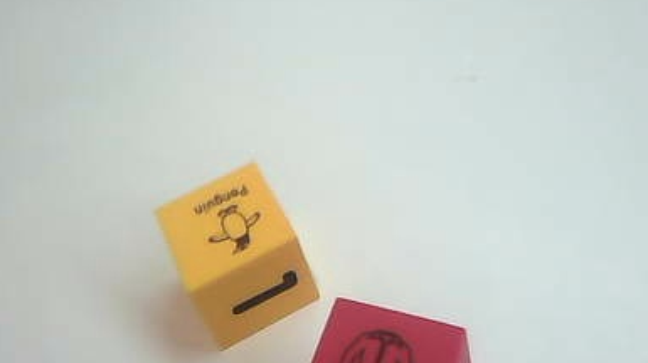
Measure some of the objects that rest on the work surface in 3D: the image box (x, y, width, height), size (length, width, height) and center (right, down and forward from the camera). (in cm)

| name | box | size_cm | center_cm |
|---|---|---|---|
| yellow cube | [157, 163, 161, 185] | [5.0, 4.9, 5.1] | [-3.7, 3.6, 34.8] |

